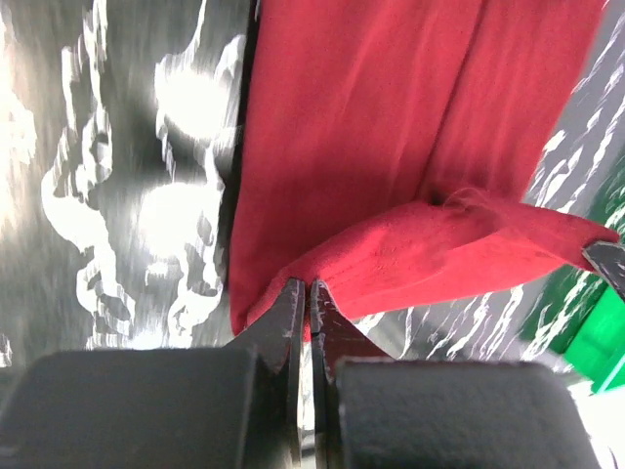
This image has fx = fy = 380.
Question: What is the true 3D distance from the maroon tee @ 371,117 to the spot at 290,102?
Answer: Roughly 50 millimetres

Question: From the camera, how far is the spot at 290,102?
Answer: Roughly 185 millimetres

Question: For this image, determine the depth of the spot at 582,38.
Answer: Roughly 260 millimetres

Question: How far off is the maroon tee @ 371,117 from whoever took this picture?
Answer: Roughly 209 millimetres

